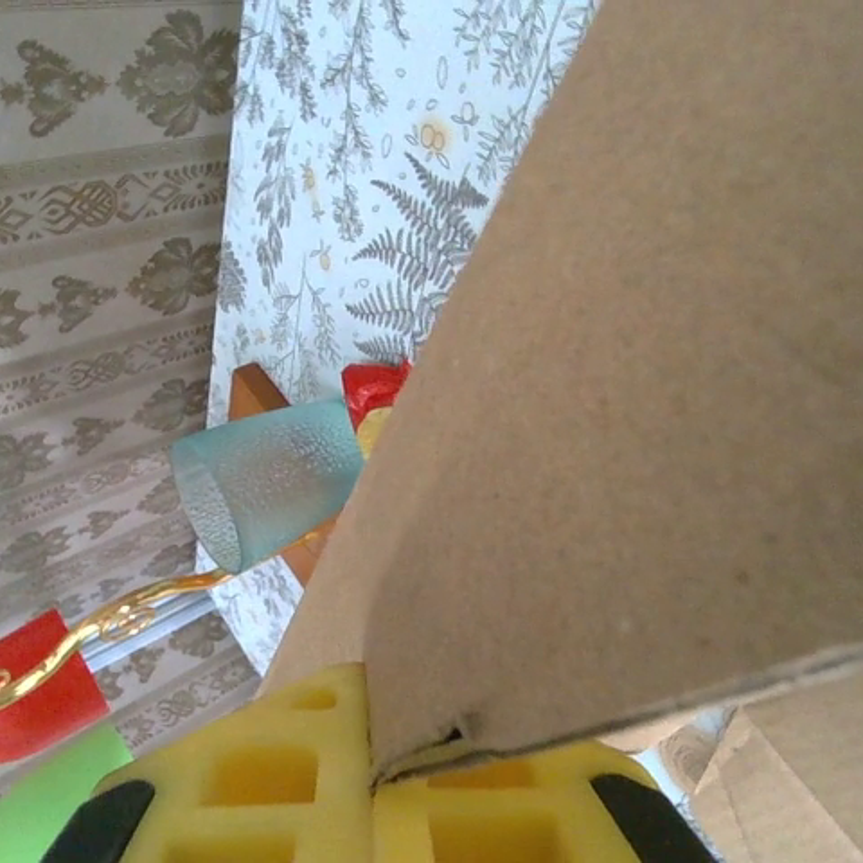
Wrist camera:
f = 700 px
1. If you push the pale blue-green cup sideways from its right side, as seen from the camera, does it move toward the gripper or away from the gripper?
Away from the gripper
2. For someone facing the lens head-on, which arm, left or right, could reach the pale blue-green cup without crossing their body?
Right
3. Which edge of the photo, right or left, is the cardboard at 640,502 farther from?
Left
